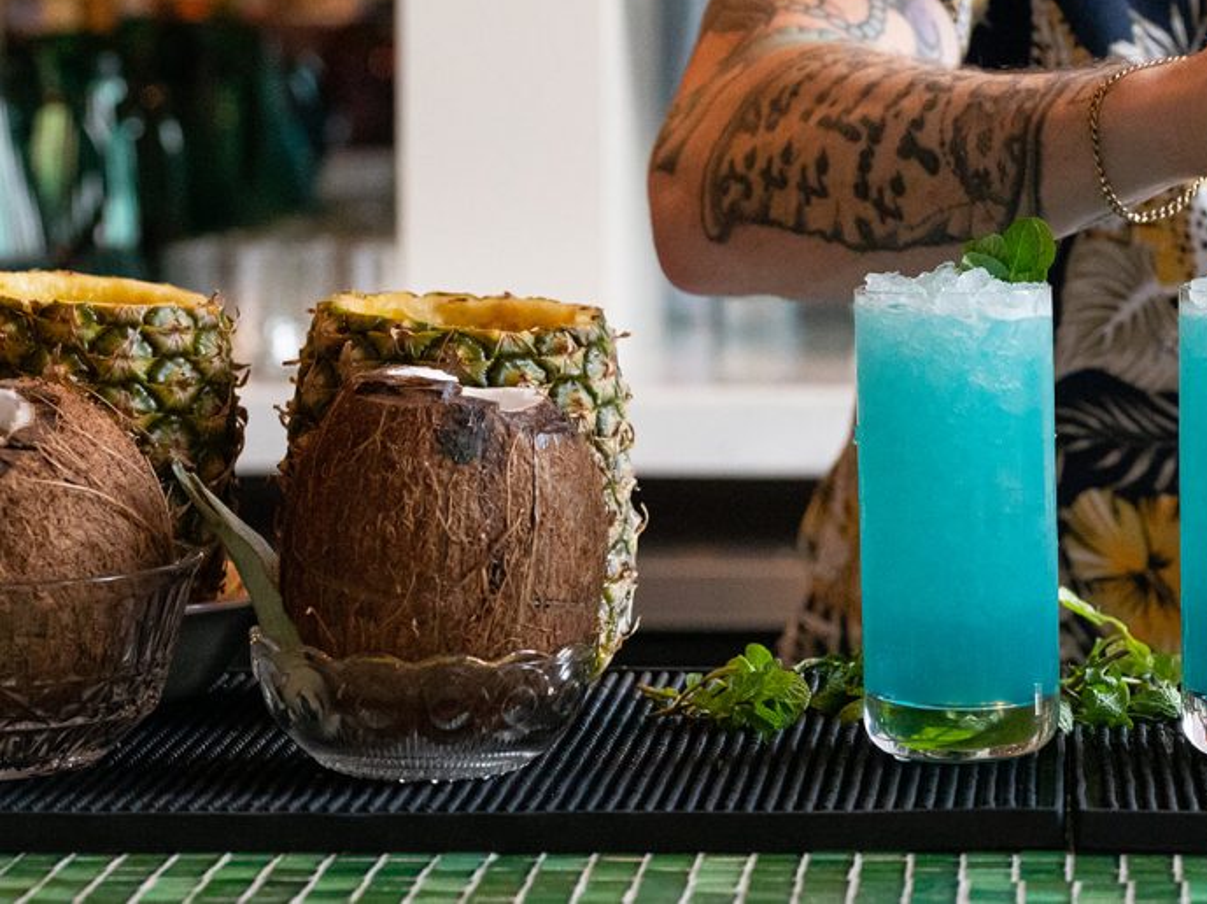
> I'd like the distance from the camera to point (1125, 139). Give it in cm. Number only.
119.0
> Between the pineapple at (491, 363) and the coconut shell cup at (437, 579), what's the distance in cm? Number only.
10.9
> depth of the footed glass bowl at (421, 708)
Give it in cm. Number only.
100.5
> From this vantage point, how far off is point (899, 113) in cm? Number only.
128.7
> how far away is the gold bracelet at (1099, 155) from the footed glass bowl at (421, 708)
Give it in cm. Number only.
35.4
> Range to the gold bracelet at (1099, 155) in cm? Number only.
120.3
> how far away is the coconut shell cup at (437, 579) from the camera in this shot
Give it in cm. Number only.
100.2
